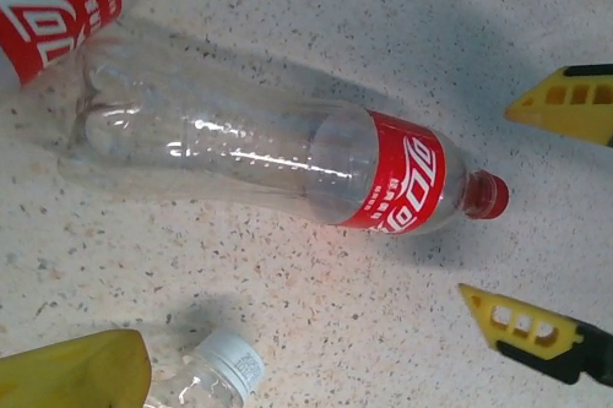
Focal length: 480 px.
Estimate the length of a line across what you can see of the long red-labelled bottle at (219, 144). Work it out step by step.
Real size ~ 17.8 cm
Endpoints: (81, 99), (449, 219)
Apparent size = sqrt((449 - 81)**2 + (219 - 99)**2) = 387 px
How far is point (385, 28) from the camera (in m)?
0.316
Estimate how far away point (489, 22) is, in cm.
39.4
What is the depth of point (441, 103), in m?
0.344
